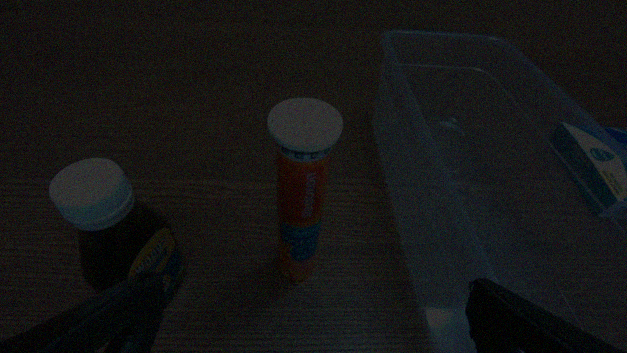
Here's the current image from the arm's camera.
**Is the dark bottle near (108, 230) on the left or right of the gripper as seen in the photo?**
left

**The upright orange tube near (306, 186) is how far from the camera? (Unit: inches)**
approx. 5.9 inches

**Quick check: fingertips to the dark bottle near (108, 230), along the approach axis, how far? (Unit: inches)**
approx. 2.0 inches

